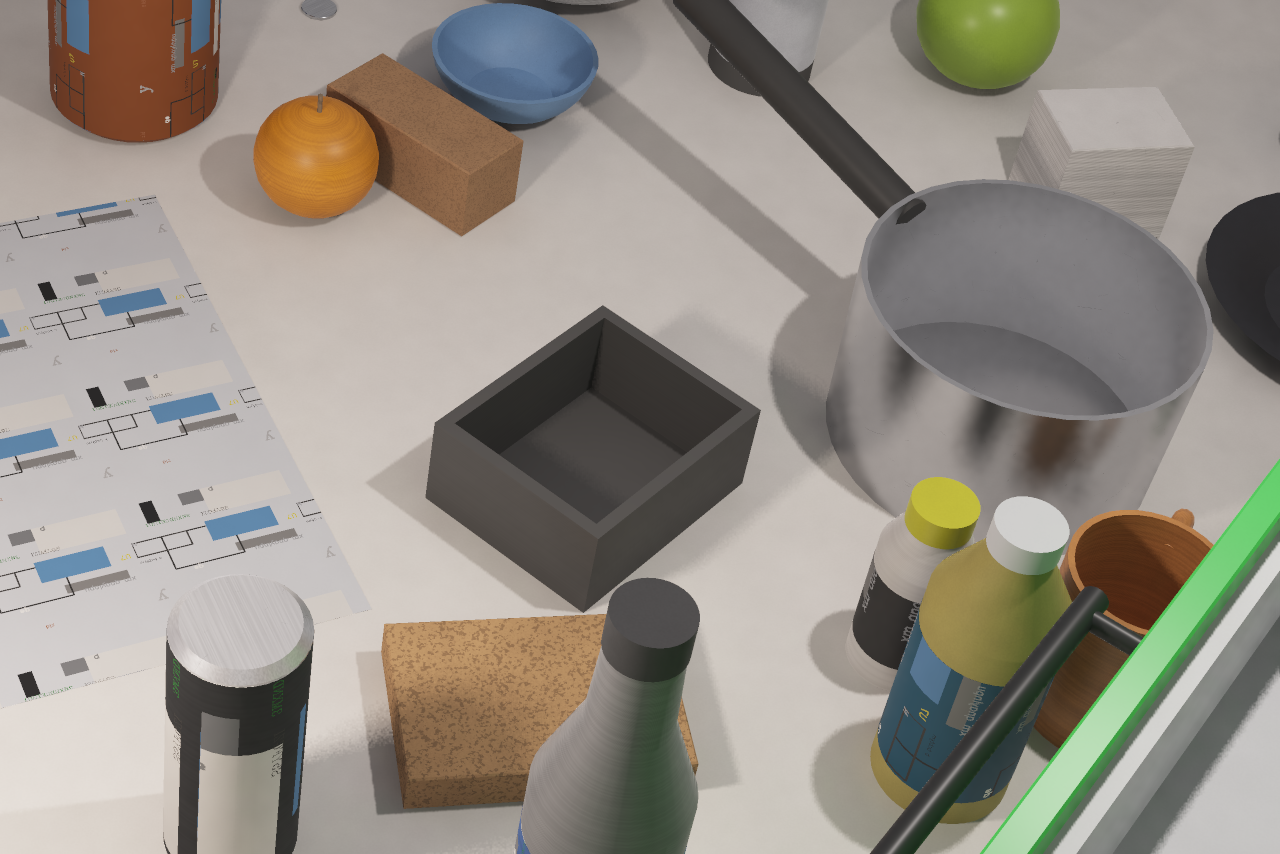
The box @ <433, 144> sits 4.1 ft from the camera.
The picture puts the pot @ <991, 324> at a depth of 4.1 ft.
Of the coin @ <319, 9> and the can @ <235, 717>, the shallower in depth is the can.
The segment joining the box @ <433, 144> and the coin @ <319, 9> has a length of 0.6 ft.
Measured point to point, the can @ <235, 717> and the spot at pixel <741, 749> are 0.8 ft apart.
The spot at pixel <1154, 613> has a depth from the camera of 3.6 ft.
